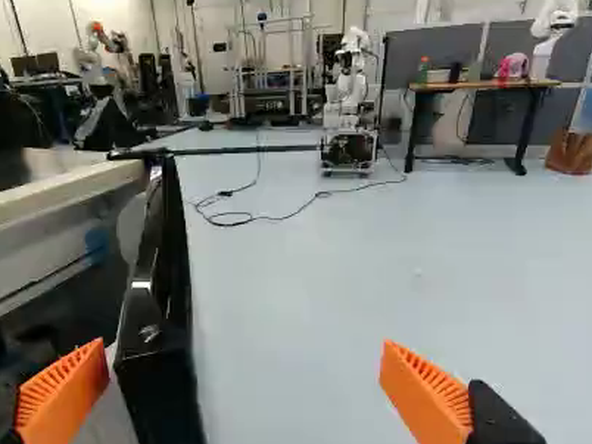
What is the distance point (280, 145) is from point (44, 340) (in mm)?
4787

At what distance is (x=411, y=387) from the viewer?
0.495 ft

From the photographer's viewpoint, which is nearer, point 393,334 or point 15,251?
point 15,251

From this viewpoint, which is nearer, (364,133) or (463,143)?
(364,133)

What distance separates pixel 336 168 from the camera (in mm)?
3551

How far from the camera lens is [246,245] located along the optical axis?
211.1cm

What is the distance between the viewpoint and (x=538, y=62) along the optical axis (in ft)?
11.36

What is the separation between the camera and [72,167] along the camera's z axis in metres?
0.50

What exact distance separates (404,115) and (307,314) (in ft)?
10.36

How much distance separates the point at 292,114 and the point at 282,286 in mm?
5835

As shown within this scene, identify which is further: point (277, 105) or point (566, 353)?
point (277, 105)

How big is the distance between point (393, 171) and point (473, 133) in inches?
37.03

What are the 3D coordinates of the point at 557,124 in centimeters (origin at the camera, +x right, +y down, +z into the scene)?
(246.1, -89.4, 381.6)

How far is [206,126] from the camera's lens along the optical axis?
720.7 cm

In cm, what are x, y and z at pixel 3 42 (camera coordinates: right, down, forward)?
(-447.6, -277.7, 515.5)

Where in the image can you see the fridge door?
(162, 388)

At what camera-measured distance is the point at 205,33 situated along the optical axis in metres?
8.59

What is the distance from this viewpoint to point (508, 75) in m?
3.41
